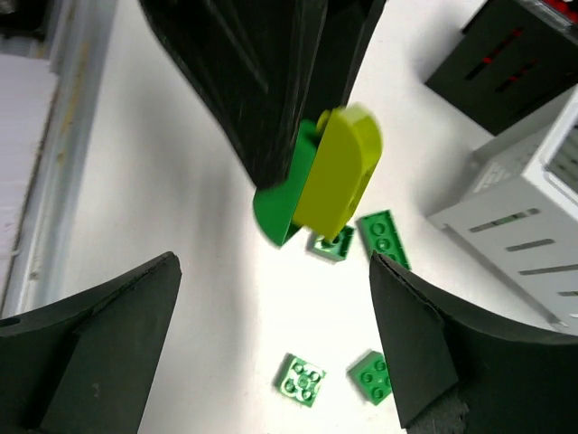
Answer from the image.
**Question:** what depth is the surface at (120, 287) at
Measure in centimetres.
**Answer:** 10.4

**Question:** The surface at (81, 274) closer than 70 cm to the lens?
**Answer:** yes

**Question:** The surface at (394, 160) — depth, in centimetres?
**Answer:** 38.2

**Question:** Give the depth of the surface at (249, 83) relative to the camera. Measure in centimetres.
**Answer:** 12.4

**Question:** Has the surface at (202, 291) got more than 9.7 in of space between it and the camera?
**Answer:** yes

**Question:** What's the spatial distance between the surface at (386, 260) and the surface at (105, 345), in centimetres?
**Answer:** 10.0

